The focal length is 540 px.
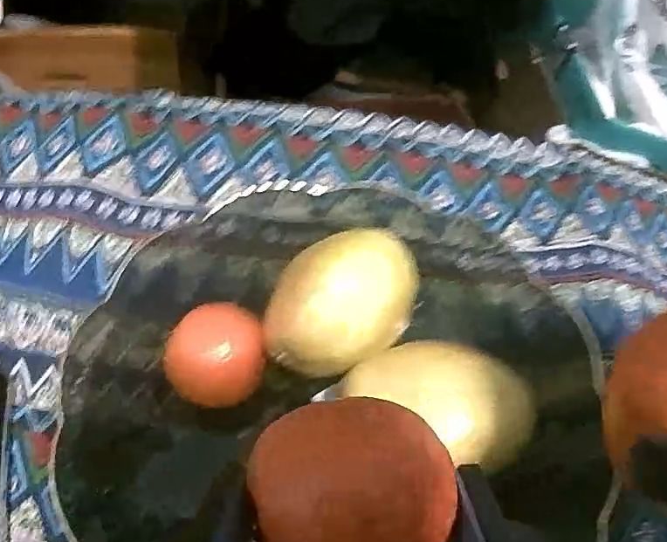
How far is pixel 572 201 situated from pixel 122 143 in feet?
0.951

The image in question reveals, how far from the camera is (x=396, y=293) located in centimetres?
24.0

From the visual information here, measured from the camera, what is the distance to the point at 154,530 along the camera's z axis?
211 millimetres

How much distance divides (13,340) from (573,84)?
1.762 ft

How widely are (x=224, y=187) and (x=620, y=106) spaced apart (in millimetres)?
467

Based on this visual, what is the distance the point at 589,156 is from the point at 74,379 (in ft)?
1.155

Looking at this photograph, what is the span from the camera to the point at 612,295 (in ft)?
0.931

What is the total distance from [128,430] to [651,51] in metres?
0.607

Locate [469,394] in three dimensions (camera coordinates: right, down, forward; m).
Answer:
(0.054, 0.048, 0.202)

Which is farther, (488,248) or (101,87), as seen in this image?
(101,87)

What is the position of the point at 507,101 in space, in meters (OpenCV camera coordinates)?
(0.215, -0.217, 0.626)

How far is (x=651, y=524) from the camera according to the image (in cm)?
21.0

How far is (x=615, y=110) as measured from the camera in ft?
1.752

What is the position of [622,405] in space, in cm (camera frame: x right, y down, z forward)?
(7.5, 3.3, 12.1)

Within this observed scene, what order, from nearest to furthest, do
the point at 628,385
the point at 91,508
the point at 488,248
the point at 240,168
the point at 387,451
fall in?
the point at 387,451, the point at 628,385, the point at 91,508, the point at 488,248, the point at 240,168

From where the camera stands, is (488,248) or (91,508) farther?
(488,248)

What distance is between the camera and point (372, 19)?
500 mm

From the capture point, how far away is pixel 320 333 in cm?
22.4

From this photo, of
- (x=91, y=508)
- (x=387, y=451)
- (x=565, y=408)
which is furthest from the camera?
(x=565, y=408)

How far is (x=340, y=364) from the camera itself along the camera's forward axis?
0.749ft

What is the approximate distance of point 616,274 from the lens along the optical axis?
0.292 m

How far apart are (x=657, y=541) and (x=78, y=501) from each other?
0.267 m

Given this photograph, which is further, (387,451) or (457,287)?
(457,287)
